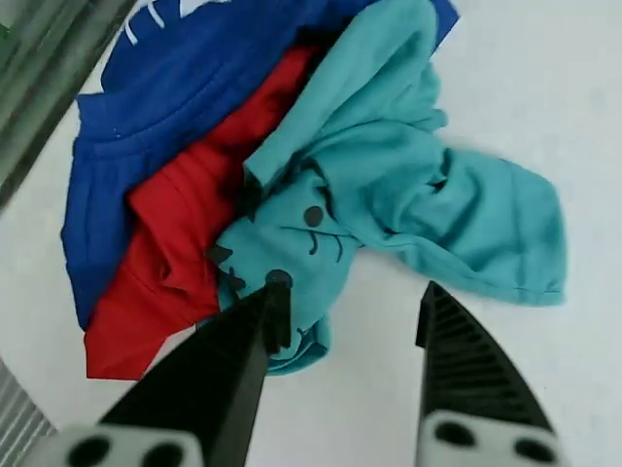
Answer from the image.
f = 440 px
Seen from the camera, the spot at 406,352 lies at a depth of 214 mm.
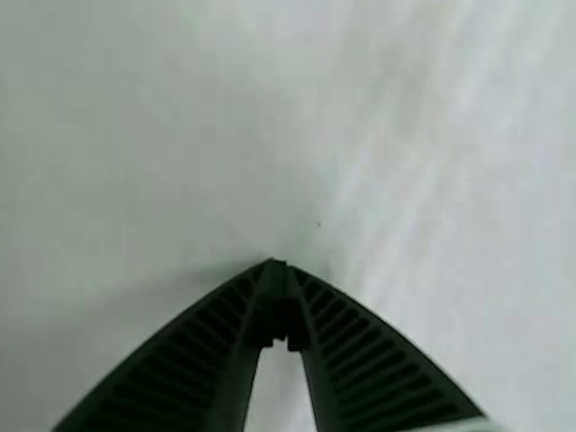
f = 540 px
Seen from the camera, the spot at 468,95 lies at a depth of 112 mm.
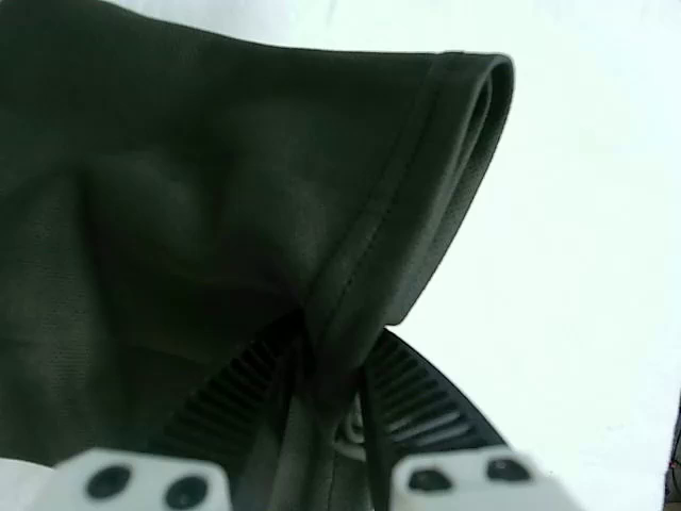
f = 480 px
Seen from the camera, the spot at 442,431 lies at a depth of 85 mm.
